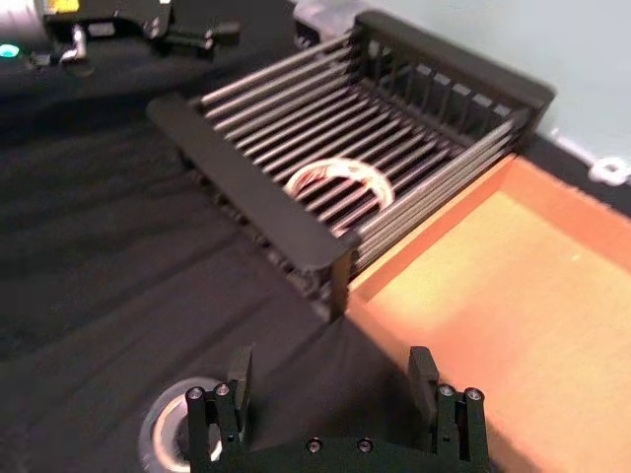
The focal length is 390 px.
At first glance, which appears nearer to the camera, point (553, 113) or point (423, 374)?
point (423, 374)

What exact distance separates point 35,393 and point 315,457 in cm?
24.5

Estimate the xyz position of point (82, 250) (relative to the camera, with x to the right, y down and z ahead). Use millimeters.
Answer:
(-206, 7, 337)

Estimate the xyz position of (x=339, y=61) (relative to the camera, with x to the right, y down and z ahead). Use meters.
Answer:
(0.024, -0.198, 0.423)

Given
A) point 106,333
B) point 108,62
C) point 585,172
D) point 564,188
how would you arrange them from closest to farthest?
point 106,333, point 564,188, point 585,172, point 108,62

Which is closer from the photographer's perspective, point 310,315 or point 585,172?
point 310,315

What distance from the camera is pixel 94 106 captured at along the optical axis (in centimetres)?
46.8

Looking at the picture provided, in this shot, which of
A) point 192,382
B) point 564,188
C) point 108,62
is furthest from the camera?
point 108,62

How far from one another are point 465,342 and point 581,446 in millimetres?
87

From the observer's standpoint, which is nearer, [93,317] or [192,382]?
[192,382]

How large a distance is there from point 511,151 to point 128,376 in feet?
1.16

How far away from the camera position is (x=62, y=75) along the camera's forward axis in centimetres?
51.3

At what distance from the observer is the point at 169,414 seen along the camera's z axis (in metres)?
0.24

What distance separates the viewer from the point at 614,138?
0.36 m

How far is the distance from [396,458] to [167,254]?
27.0cm

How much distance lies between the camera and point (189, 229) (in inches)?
13.73

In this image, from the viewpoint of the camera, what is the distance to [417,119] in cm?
41.3

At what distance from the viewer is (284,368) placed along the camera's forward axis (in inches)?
10.64

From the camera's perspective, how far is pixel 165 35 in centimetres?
32.1

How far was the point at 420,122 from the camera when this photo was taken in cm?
41.1

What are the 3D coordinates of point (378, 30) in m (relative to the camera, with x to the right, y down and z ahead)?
(0.061, -0.216, 0.391)

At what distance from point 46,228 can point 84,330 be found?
125mm

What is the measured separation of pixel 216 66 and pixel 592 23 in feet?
1.37
